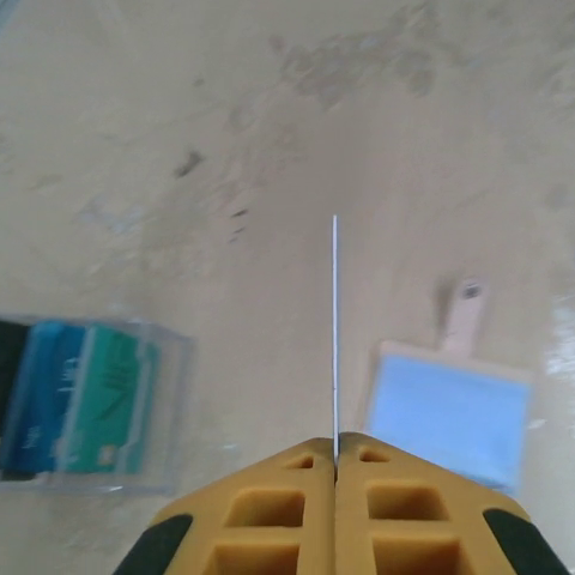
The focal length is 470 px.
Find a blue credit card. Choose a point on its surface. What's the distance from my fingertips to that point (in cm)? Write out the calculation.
Where the fingertips would meet: at (333, 454), depth ≈ 9.4 cm
Blue credit card: at (40, 401), depth ≈ 27.8 cm
Ahead = object depth − fingertip depth = 27.8 − 9.4 = 18.4 cm
Right of the fingertips ≈ -17.5 cm
Down from the fingertips ≈ 3.6 cm
Distance = √(ahead² + right² + down²) = √(18.4² + (-17.5)² + 3.6²) = 25.6 cm
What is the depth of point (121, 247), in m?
0.38
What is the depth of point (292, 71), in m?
0.45
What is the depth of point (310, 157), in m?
0.40
